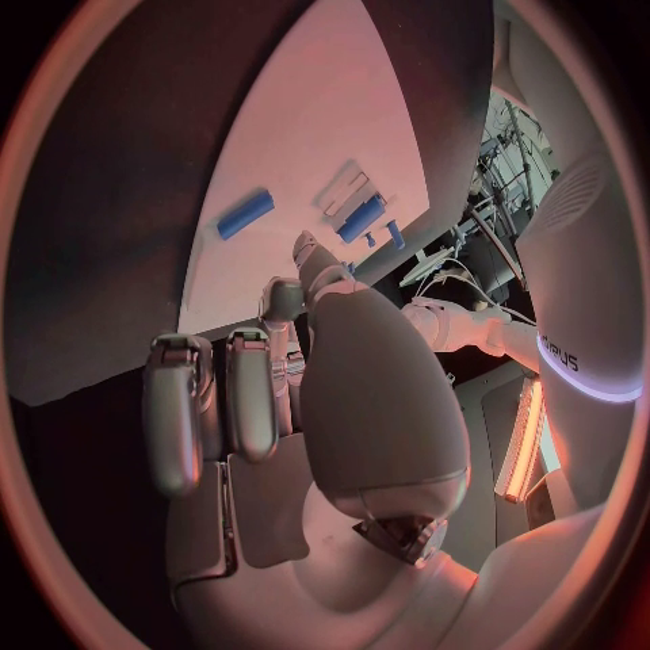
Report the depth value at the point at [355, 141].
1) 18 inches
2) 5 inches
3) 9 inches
2
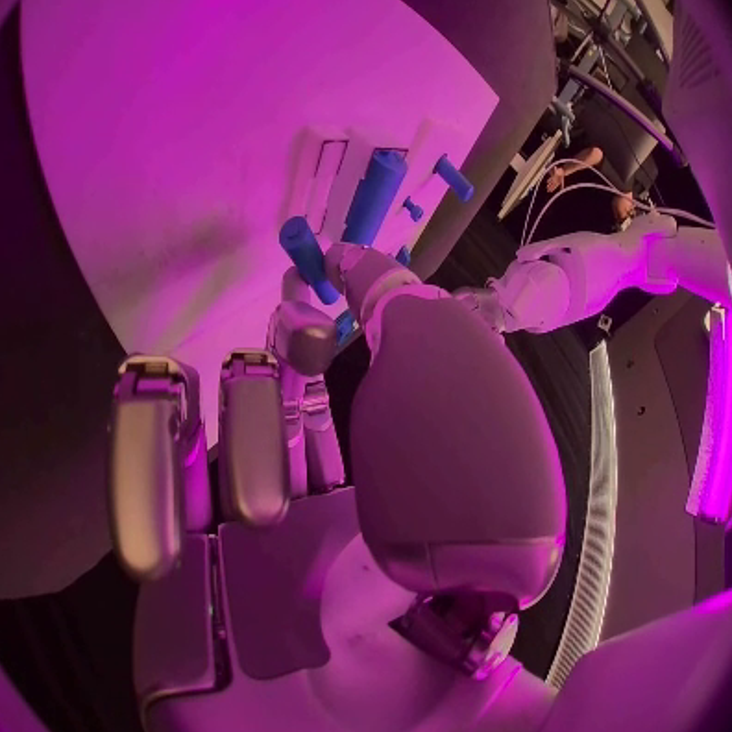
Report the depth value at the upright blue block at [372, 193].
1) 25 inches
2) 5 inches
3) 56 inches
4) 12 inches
2
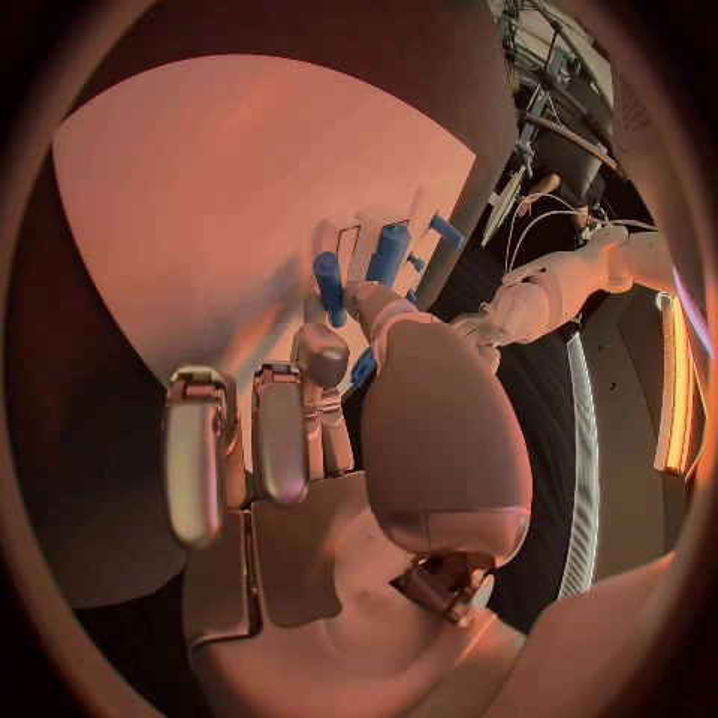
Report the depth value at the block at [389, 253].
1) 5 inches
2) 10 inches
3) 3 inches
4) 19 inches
1
